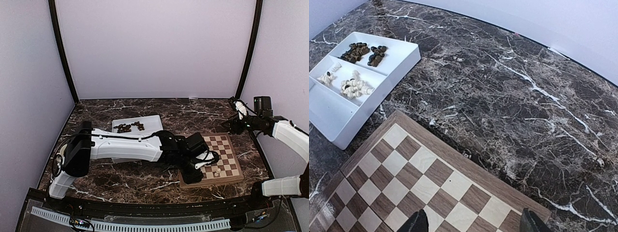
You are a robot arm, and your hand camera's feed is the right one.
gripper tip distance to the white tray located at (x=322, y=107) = 432 millimetres
